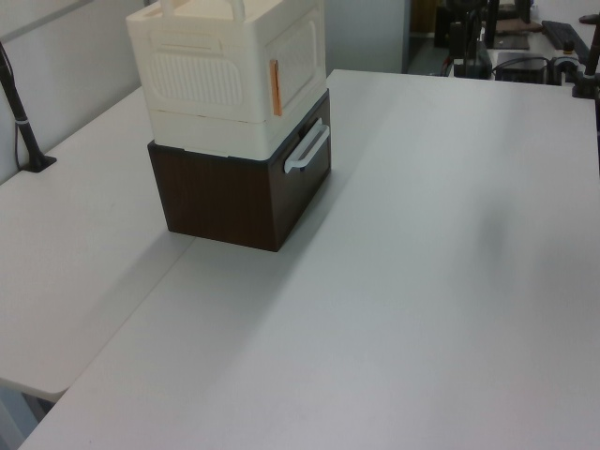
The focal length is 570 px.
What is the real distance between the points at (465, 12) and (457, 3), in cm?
2.2
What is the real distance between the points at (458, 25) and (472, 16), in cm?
5.8
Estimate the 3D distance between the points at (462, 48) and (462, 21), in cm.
4.7
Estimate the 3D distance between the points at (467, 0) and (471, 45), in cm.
13.5
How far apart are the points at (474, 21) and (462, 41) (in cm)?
5.7
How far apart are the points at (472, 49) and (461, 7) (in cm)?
13.1
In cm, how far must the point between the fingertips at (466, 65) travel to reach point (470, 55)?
4.3
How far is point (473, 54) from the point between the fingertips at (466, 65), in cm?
4.4
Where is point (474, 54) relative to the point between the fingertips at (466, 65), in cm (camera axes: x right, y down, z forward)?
2.4, -2.7, 2.5
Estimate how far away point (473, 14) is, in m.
1.05
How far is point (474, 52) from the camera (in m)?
1.13
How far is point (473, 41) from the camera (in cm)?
111.9
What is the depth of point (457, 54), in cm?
103.1
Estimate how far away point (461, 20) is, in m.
1.02
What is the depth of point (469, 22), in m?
1.03
